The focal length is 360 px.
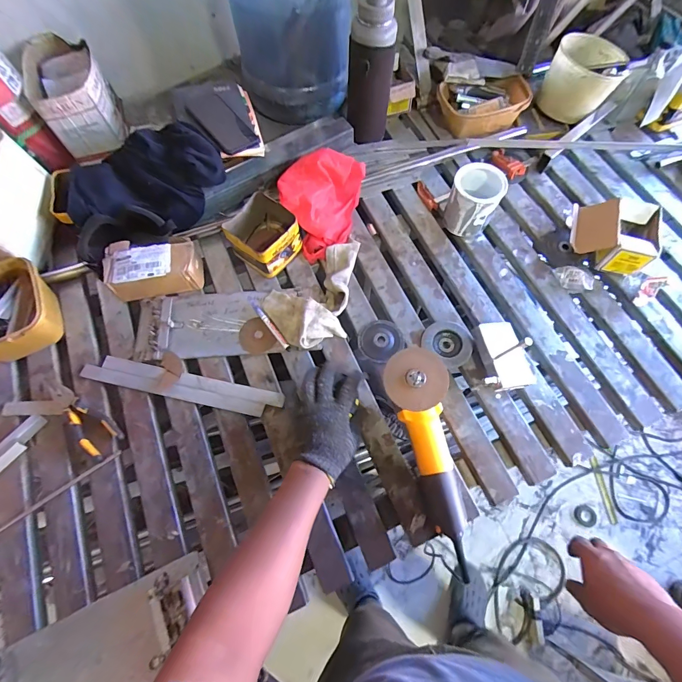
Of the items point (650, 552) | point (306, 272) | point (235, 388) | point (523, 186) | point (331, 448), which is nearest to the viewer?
point (331, 448)

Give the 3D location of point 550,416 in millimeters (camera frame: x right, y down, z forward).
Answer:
(373, 134, 645)

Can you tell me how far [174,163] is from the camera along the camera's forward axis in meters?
0.706

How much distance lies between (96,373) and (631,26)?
5.015 feet

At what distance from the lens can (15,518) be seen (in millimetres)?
588

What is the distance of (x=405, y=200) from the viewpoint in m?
0.836

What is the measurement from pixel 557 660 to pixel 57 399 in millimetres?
1634

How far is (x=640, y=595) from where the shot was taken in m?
0.424

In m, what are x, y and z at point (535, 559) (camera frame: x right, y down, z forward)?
(0.698, 0.786, 1.300)

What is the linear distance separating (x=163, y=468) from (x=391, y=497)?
39.3 cm

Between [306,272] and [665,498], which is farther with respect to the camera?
[665,498]

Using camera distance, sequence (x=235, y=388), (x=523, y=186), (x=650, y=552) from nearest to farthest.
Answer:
(x=235, y=388), (x=523, y=186), (x=650, y=552)

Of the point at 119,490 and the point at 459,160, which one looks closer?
the point at 119,490

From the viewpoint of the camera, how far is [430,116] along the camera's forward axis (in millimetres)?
901

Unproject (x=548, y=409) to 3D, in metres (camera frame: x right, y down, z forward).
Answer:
(0.373, 0.123, 0.651)

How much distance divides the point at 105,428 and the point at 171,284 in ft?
0.943

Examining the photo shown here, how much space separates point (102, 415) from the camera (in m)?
0.649

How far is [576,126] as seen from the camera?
0.857 meters

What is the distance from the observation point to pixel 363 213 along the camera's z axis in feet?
2.654

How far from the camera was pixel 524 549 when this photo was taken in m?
1.313

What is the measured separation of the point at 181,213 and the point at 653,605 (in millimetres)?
942

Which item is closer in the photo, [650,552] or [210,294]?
[210,294]

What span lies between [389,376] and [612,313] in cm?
49.0
